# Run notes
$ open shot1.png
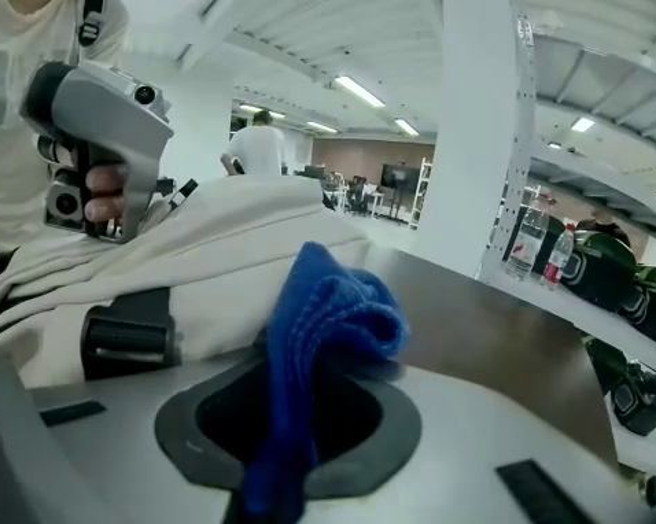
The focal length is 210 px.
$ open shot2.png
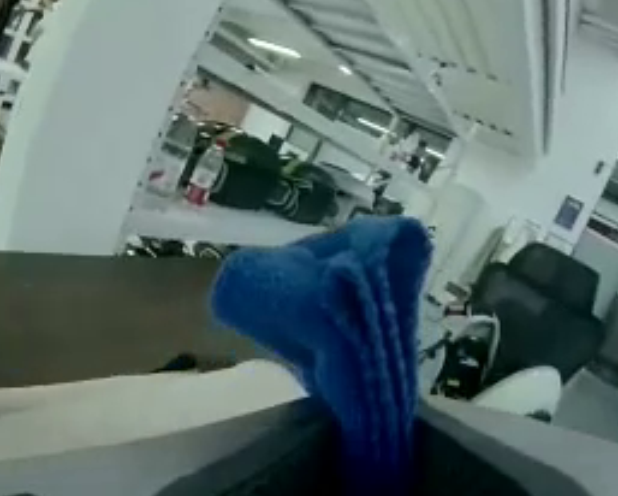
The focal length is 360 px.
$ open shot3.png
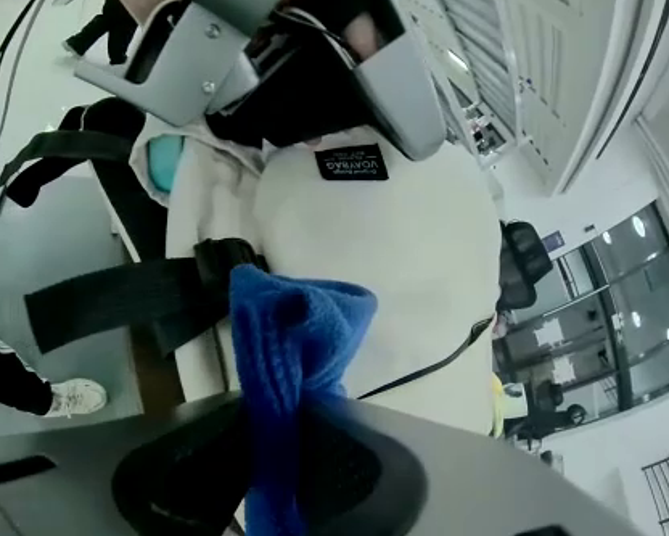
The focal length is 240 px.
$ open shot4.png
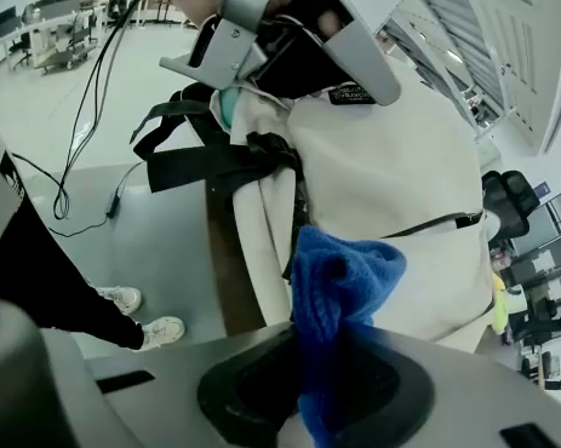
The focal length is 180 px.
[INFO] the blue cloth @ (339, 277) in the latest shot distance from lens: 9 cm
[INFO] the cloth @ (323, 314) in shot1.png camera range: 9 cm
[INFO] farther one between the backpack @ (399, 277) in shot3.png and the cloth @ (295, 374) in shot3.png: the backpack
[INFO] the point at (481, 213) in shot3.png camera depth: 23 cm
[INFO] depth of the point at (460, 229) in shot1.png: 57 cm
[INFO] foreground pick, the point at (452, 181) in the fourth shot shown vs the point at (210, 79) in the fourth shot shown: the point at (210, 79) in the fourth shot shown
